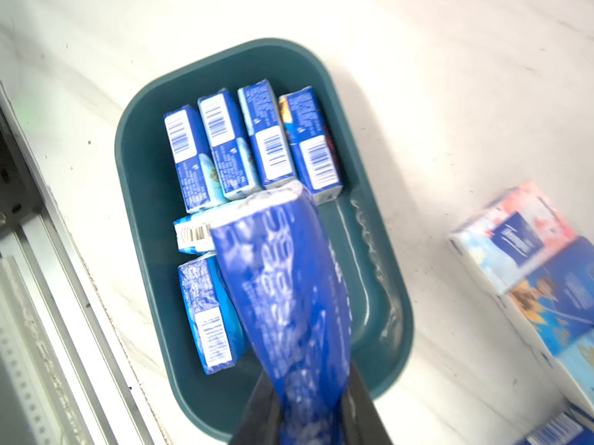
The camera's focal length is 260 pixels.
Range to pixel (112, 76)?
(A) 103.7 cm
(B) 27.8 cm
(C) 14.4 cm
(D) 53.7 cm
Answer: (B)
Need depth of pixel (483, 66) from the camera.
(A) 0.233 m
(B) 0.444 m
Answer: (A)
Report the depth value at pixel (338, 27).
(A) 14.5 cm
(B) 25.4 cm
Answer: (B)
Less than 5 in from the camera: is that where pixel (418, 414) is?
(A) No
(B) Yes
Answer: (A)
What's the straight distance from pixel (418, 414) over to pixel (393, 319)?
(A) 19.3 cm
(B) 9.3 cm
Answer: (B)
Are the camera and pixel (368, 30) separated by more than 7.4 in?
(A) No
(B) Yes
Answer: (B)
